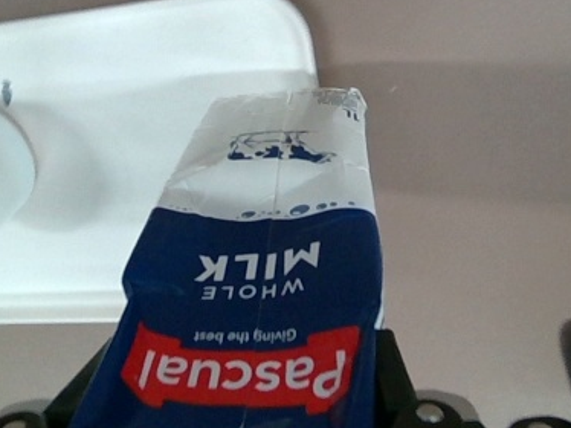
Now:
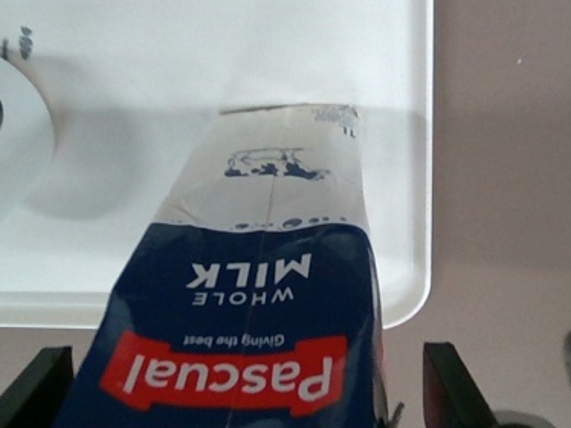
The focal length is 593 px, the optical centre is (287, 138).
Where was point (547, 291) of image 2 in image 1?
[448, 278]
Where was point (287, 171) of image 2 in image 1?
moved
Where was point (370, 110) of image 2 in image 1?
hidden
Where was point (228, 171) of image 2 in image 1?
moved
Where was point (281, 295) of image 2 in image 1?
moved
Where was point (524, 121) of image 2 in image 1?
[404, 138]
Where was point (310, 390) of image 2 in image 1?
moved
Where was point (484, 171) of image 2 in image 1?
[379, 180]
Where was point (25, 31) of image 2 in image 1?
[6, 83]
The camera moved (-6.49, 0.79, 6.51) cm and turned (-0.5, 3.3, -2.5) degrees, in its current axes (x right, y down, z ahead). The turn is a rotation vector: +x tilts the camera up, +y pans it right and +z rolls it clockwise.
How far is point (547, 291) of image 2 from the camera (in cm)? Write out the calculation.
Match in image 1: (448, 278)
Lens distortion: small
Without the rotation = (448, 278) rotated by (0.5, -3.3, 2.5) degrees = (406, 277)
Disparity in x = 406 - 547 = -141 px
Pixels from centre = 406 - 287 = 119 px
Depth = (focal length * move right - pixels from centre * move ahead) / disparity = (593 * (-6.49) - 119 * 6.51) / (-141) = (-3848.57 - 774.69) / (-141) = -4623.26 / (-141) = 32.8 cm
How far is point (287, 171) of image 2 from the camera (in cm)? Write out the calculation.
Match in image 1: it moved, so can't triangulate
Depth by eye ≈ 22.0 cm
